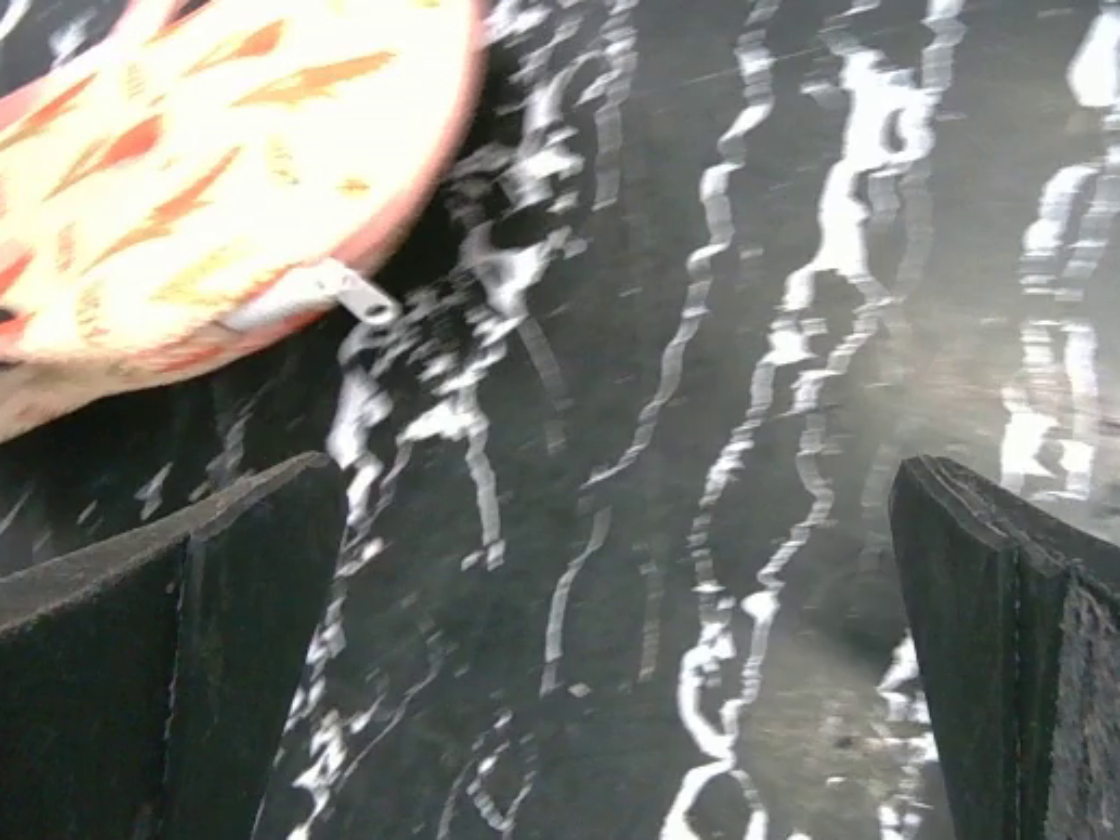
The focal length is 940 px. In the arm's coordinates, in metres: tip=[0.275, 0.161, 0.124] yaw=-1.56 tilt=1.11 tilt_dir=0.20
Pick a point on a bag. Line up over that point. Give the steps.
Bag: pixel (180, 161)
Going straight down, the gripper lands at: (769, 503)
Error right in the image ≈ -0.127 m
Error up in the image ≈ 0.082 m
Image right, in the arm's axes = (cos(yaw), sin(yaw)) = (cos(-1.56), sin(-1.56)) = (0.011, -1.000)
Image up, in the arm's axes = (-sin(yaw), cos(yaw)) = (1.000, 0.011)
Move = error right × image right + error up × image up = -0.127 × (0.011, -1.000) + 0.082 × (1.000, 0.011) = (0.081, 0.128) m
Target = tip + move = (0.275, 0.161) + (0.081, 0.128) = (0.356, 0.289) m
Distance to move = √(0.081² + 0.128²) = 0.151 m
Lined up before moving (within 0.02 m)? 0.151 ≥ 0.02, so no
